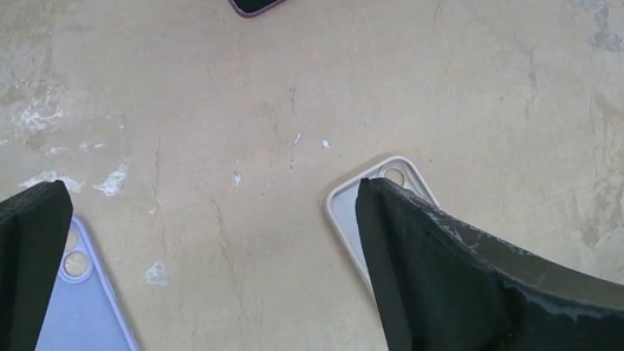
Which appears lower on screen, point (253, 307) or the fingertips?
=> In the photo, point (253, 307) appears lower than the fingertips.
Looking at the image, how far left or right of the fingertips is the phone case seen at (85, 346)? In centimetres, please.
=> It's 9.2 centimetres to the left.
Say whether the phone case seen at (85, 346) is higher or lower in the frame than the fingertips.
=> In the frame, the phone case seen at (85, 346) appears lower than the fingertips.
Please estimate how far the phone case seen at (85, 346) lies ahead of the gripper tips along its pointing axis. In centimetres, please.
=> 2.1 centimetres or so.
